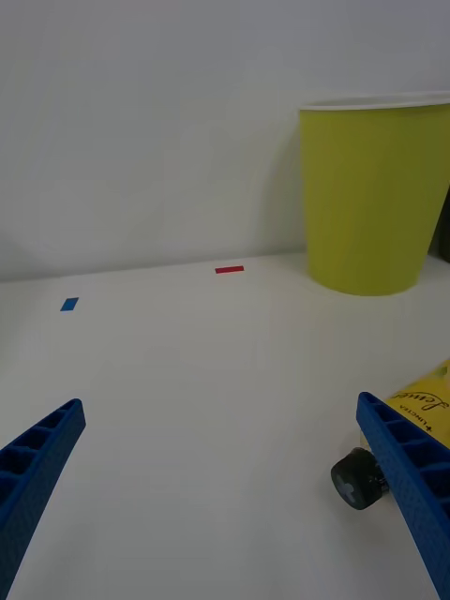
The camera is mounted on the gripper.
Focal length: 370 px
[request] Depth reading at the point at (351, 141)?
(a) 26.3 cm (b) 39.4 cm (c) 11.7 cm (d) 17.5 cm
[reply] b
[request] Depth-wise, which is further back, the point at (171, 263) or the point at (243, 470)?
(a) the point at (171, 263) (b) the point at (243, 470)
[reply] a
[request] From where this photo was taken, how far away is the point at (121, 337)?
(a) 31.1 cm (b) 45.7 cm
[reply] b
[request] The point at (34, 268) and the point at (243, 470): distance?
(a) 24.0 cm (b) 51.3 cm (c) 35.1 cm (d) 16.4 cm
[reply] b
[request] distance camera the point at (171, 502)
(a) 38.0 cm (b) 25.9 cm
[reply] b
[request] The point at (270, 165) is how far from the point at (121, 337)?
(a) 33.9 cm (b) 18.2 cm
[reply] a
[request] If I drew a straight line from the point at (351, 141) to the point at (171, 263), how long would it be?
(a) 68.6 cm (b) 35.0 cm
[reply] b
